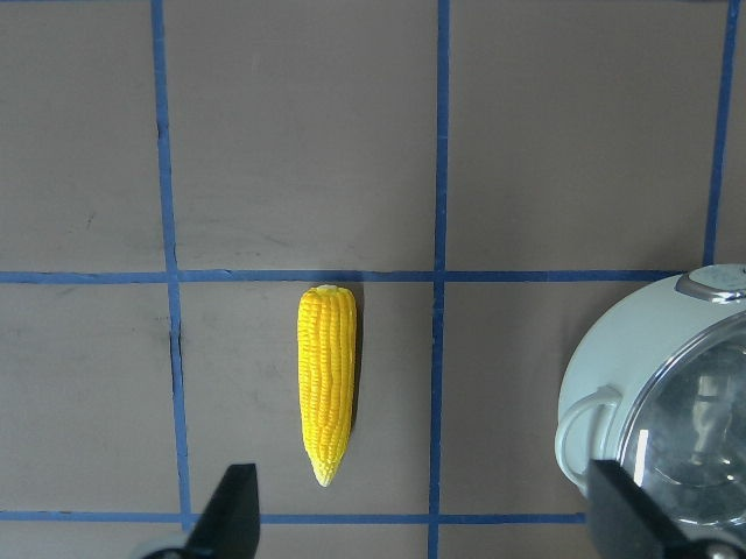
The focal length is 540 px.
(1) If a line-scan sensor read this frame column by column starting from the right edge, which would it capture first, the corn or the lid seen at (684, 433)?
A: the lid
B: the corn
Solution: A
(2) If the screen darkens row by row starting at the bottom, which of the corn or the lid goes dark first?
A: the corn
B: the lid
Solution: B
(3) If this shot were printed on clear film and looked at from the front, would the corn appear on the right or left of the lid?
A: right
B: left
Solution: B
